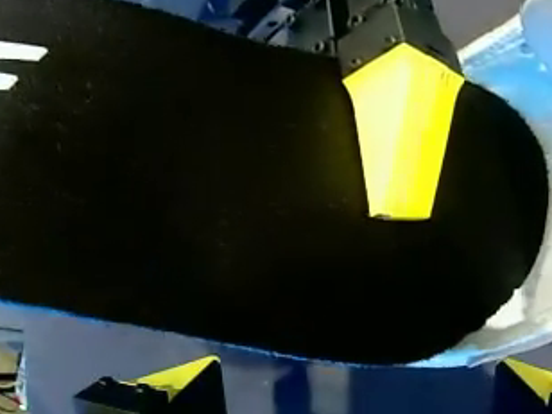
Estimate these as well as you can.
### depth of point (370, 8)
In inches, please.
3.4 inches

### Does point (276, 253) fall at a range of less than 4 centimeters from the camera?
nope

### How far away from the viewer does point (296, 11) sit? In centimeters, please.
11.9 centimeters

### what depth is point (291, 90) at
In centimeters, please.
7.6 centimeters

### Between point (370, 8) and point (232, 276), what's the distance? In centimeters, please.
7.4 centimeters

